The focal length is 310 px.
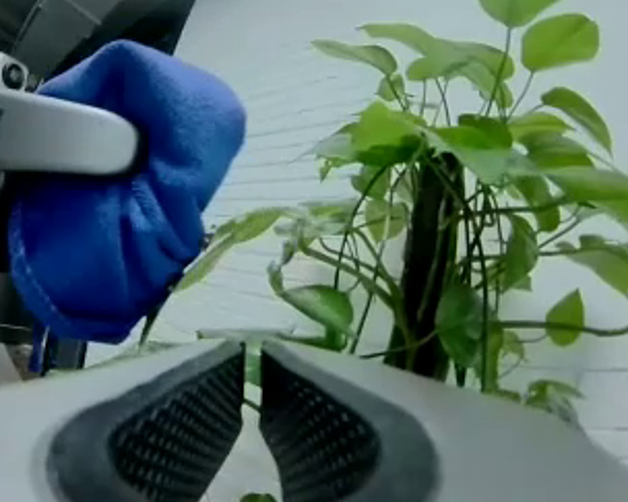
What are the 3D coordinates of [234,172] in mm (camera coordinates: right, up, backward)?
(-303, 299, -1139)

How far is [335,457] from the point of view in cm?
8.0

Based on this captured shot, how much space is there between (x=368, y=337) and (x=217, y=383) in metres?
0.75

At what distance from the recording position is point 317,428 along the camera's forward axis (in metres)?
0.09

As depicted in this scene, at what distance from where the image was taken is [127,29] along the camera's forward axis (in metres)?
2.16

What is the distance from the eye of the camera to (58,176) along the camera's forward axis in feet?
0.31

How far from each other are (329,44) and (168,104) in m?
0.48

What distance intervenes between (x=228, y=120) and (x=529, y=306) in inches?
29.74

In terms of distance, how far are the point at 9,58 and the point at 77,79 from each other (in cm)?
9.3

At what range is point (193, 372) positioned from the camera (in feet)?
0.28

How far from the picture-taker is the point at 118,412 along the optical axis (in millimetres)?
61

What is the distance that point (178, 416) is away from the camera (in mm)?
77

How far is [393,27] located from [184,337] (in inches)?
44.78

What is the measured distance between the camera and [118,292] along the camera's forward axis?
11.3 cm

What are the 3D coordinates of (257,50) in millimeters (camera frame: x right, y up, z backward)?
(-236, 919, -1222)

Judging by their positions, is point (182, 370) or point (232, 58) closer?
point (182, 370)

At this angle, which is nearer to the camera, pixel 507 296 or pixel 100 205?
pixel 100 205

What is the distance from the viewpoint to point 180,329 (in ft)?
3.66

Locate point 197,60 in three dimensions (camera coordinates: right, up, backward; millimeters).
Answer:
(-637, 1068, -1449)

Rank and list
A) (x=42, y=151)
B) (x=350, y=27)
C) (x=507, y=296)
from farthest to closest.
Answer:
(x=350, y=27) > (x=507, y=296) > (x=42, y=151)

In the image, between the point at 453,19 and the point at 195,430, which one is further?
the point at 453,19

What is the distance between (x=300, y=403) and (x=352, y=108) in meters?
0.99

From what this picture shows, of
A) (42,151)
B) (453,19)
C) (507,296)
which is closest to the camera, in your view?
(42,151)
